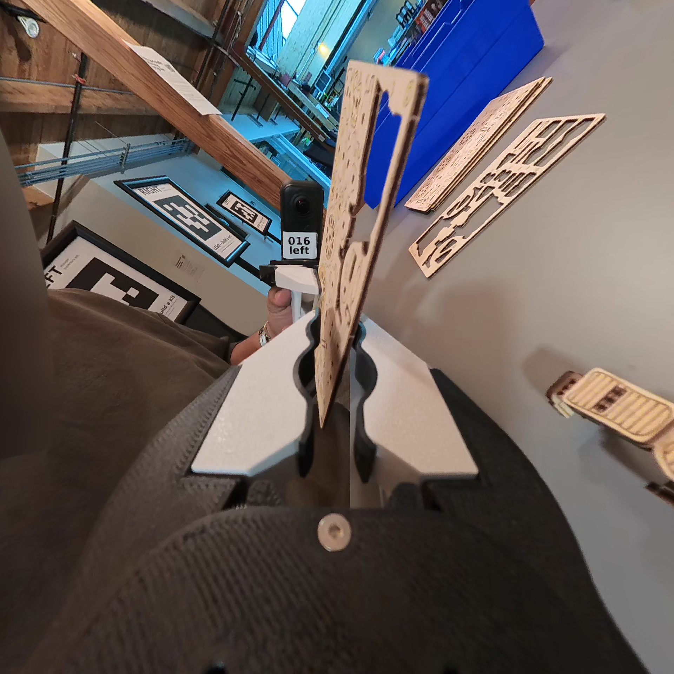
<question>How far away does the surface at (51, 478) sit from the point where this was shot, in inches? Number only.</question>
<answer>7.3</answer>
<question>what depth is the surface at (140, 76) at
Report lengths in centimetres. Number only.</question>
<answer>143.2</answer>
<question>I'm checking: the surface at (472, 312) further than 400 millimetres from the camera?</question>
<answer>No.</answer>
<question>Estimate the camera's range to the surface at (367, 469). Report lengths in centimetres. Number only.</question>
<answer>7.7</answer>
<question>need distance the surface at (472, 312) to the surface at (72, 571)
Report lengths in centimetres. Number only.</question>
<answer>29.8</answer>
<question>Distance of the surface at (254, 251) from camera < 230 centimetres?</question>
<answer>No.</answer>
